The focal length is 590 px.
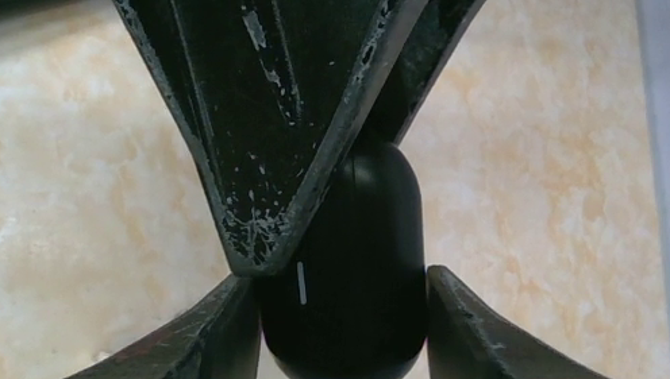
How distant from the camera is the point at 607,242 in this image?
49.3 cm

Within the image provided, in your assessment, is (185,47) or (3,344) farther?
(3,344)

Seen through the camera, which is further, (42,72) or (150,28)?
(42,72)

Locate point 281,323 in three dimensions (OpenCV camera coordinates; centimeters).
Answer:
(-1.2, 3.1, 13.4)

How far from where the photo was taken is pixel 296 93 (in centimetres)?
10.7

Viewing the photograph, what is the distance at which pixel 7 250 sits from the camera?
0.316 metres

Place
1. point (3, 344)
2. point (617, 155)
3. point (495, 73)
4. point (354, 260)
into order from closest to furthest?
1. point (354, 260)
2. point (3, 344)
3. point (495, 73)
4. point (617, 155)

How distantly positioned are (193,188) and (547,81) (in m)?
0.311

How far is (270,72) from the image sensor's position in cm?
10.7

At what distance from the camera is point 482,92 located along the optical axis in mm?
460

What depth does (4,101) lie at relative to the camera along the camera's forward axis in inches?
12.83

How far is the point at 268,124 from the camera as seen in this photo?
111 mm

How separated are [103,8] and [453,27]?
28.5 centimetres

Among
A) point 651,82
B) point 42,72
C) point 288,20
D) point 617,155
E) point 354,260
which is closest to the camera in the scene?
point 288,20

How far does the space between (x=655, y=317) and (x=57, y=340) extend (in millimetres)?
476

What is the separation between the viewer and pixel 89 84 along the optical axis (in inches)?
13.57

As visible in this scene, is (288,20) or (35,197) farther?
(35,197)

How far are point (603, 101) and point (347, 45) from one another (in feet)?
1.581

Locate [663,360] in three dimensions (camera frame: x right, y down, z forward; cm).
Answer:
(29.4, 15.3, 50.2)

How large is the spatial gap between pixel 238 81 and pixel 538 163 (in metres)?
0.407

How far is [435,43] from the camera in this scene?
13.3 cm

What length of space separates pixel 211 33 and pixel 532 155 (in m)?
0.408

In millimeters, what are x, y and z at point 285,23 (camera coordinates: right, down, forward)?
(-8, -29, 103)
